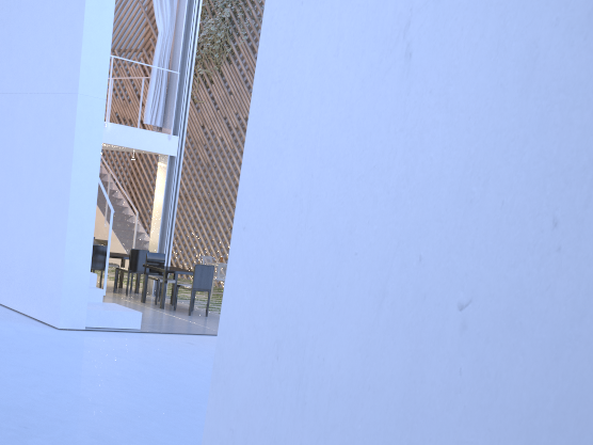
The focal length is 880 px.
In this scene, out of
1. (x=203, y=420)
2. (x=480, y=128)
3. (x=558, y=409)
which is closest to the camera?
(x=558, y=409)

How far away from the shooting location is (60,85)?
5.80 meters

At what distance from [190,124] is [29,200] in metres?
4.95

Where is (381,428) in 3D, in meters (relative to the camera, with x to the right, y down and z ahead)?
(0.09, 0.21, 0.94)

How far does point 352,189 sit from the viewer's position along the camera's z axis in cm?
102

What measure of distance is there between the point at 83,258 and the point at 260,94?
476 cm

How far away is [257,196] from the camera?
1139 millimetres

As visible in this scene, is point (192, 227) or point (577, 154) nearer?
point (577, 154)

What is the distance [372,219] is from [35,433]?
254 centimetres

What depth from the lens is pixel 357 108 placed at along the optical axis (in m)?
1.03

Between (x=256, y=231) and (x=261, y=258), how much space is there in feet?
0.12

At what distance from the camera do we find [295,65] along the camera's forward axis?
1.11m

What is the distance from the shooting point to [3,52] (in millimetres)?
6436

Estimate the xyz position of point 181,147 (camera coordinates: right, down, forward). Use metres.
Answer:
(-1.03, -0.62, 8.41)

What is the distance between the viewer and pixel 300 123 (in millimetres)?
1096

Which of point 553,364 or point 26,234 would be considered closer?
point 553,364

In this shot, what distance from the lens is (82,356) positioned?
486 cm

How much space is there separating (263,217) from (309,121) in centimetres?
12

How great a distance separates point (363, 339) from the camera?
3.21 feet

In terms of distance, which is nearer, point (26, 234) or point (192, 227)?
point (26, 234)

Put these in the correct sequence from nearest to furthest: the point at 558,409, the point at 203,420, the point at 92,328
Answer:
the point at 558,409 → the point at 203,420 → the point at 92,328

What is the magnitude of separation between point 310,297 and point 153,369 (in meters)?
3.91

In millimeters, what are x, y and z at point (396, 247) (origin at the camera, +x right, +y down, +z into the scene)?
(102, 28, 962)
